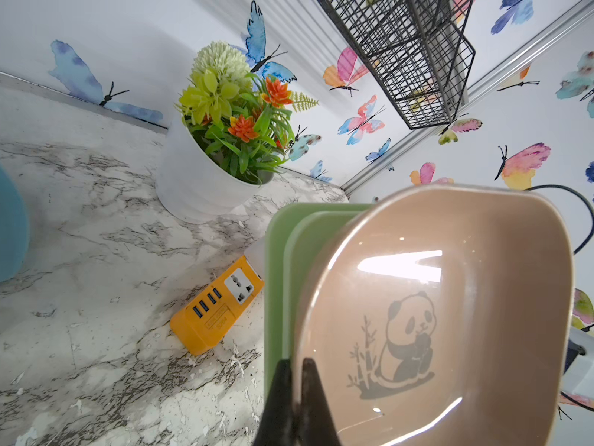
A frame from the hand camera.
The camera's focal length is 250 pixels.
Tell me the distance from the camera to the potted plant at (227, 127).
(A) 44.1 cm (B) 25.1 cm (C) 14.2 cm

B

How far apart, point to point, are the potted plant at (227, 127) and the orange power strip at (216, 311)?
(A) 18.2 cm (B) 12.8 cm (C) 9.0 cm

A

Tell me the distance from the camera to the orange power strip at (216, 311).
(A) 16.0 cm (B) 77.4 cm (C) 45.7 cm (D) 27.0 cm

D

